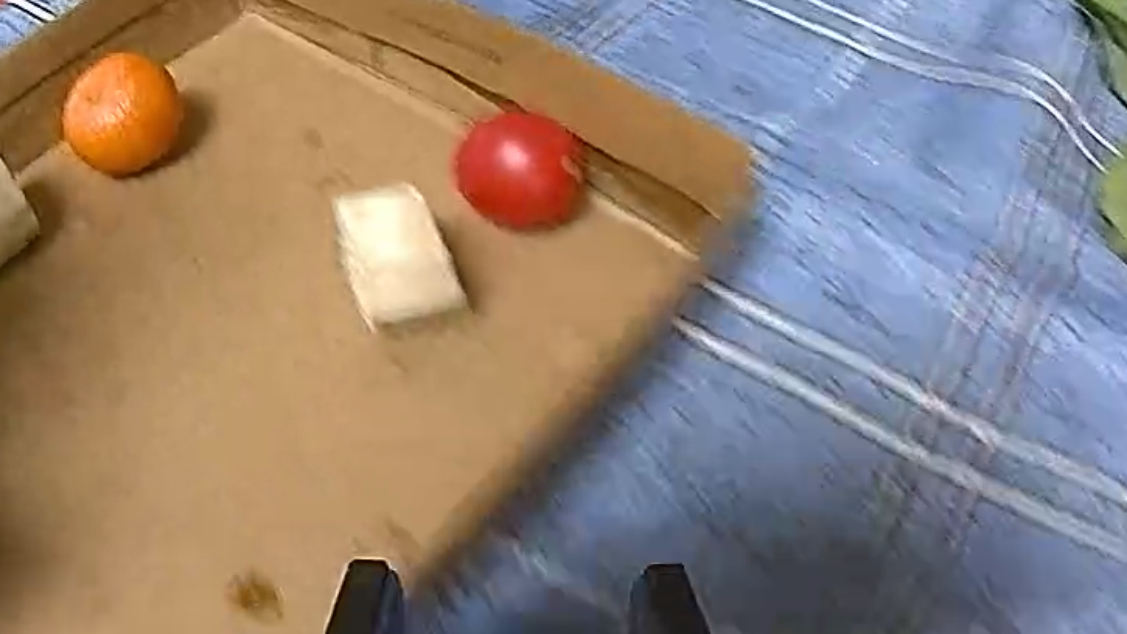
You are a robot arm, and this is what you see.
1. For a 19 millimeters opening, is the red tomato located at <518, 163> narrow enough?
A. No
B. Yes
A.
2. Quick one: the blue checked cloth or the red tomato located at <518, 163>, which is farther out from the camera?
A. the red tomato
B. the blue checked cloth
A.
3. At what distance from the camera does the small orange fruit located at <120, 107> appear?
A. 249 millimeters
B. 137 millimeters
A.
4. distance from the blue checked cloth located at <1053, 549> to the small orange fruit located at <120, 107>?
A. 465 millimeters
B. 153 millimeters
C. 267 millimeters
C.
